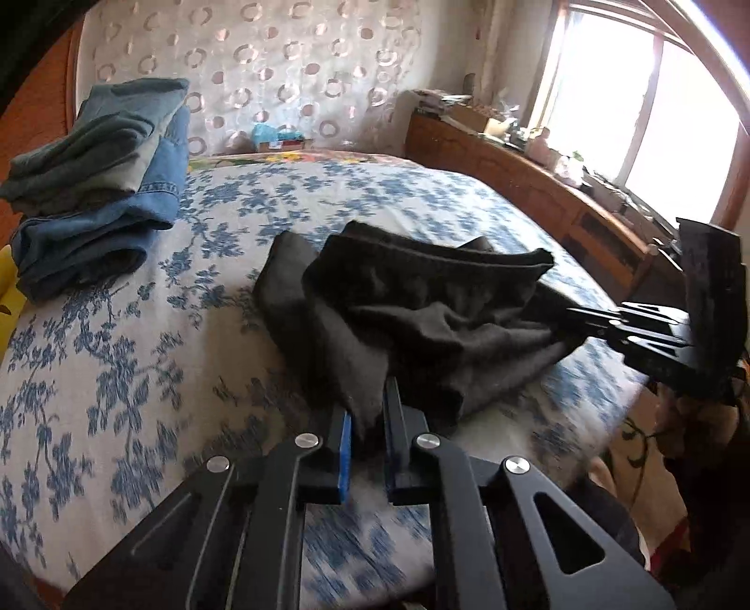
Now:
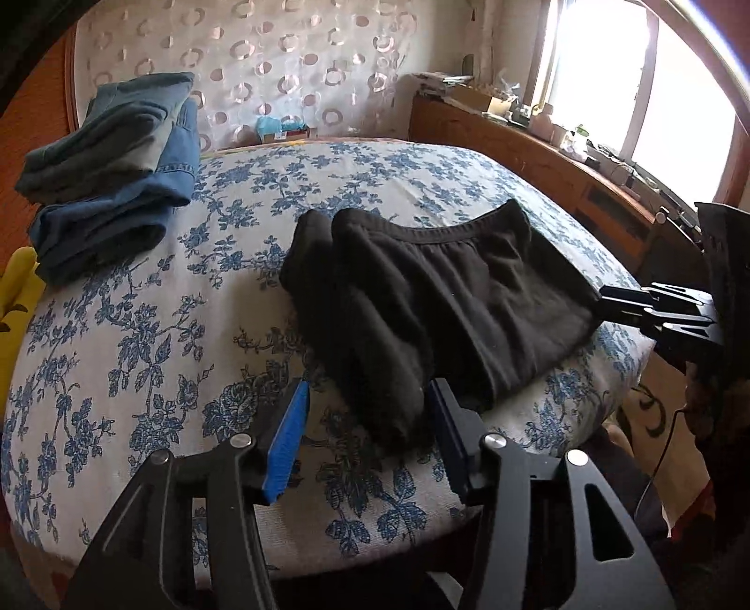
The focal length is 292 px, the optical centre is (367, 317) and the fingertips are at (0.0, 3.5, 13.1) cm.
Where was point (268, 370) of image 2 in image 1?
[247, 425]
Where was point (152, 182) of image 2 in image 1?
[134, 203]
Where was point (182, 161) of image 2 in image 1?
[167, 180]
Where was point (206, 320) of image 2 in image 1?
[184, 361]
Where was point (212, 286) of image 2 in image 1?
[191, 325]
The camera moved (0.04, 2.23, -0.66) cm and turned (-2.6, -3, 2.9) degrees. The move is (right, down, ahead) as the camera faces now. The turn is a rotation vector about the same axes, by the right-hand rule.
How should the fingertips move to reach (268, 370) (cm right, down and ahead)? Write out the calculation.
In image 1: (247, 425)
Lens distortion: too large to triangulate
Depth by eye ≈ 13.6 cm
Right of the camera ≈ -4.9 cm
Down from the camera ≈ 2.6 cm
Offset = (right, down, depth) - fingertips = (-4.9, 2.6, 13.6) - (0.0, 3.5, 13.1) = (-4.9, -0.9, 0.5) cm
Between the fingers? maybe
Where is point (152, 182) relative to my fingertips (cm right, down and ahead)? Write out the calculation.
In image 1: (134, 203)
Lens distortion: too large to triangulate
Depth by eye ≈ 15.2 cm
Right of the camera ≈ -15.8 cm
Down from the camera ≈ -9.9 cm
Offset = (right, down, depth) - fingertips = (-15.8, -9.9, 15.2) - (0.0, 3.5, 13.1) = (-15.8, -13.4, 2.1) cm
Between the fingers? no
